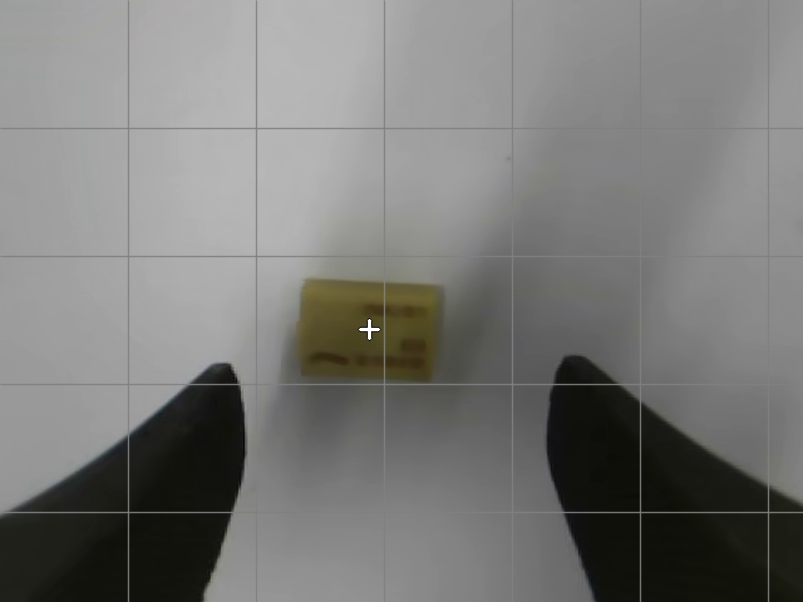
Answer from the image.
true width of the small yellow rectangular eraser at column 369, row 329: 2.2cm
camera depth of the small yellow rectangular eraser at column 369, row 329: 14.1cm
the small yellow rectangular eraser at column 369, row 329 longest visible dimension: 3.3cm
